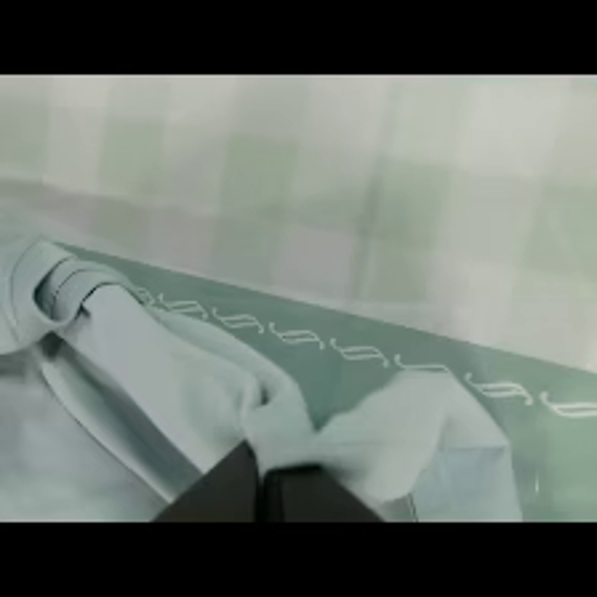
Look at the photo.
Operator: Point x=211, y=481 further away than point x=166, y=97? (yes/no)
Robot: No
Operator: Need depth of point x=497, y=177 from the camera. No need to be exact. Tell me briefly.
Robot: Close to 28 cm.
Operator: Point x=206, y=137 — depth? No need to be exact. Tell me briefly.
Robot: Approximately 34 cm.
Operator: From this vantage point, how far off is point x=190, y=497? No need to be exact. Tell me briefly.
Robot: Looks like 14 cm.
Operator: Point x=235, y=286 is how far from the camera? No need to be exact. Tell me briefly.
Robot: About 34 cm from the camera.
